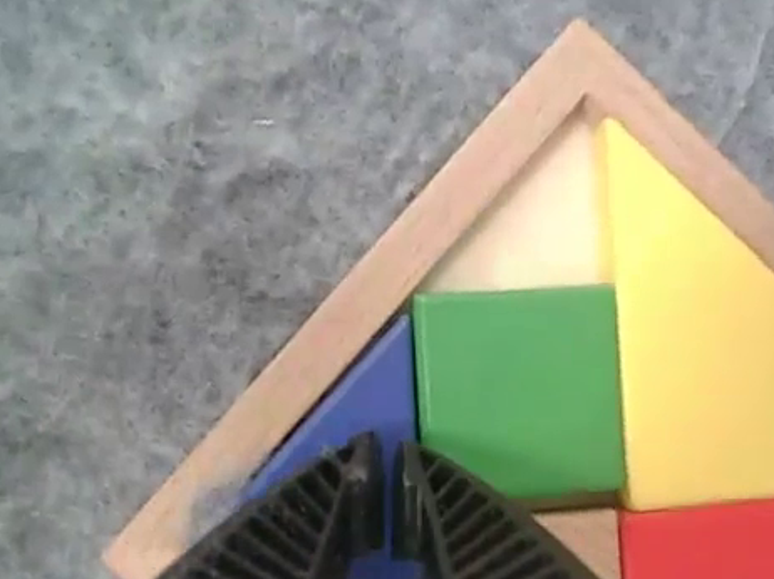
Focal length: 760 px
Operator: Putting the yellow triangle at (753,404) into the spot the green square currently occupies means moving it which way in the image, left or right?
Robot: left
Operator: In a mirrored, selfie-style preview of this shot, which way from the yellow triangle is the green square: left or right?
Robot: right
